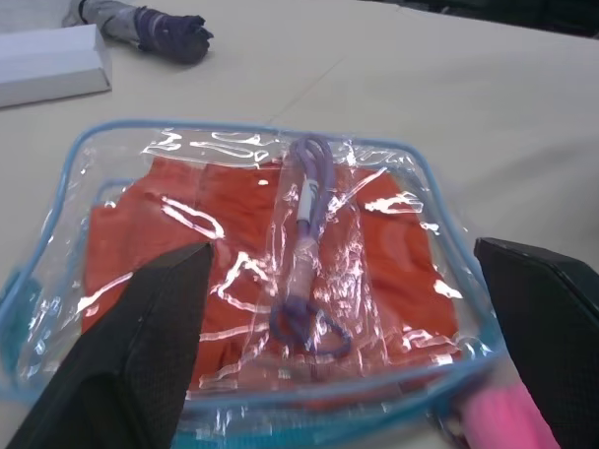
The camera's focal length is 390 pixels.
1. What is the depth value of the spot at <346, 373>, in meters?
0.172 meters from the camera.
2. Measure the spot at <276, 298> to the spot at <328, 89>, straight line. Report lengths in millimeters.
Roughly 302 millimeters.
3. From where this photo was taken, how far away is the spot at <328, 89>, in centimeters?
42.4 centimeters or so.
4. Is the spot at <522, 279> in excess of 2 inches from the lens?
yep
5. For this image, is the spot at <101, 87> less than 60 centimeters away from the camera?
yep
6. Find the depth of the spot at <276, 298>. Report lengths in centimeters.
Roughly 18.9 centimeters.
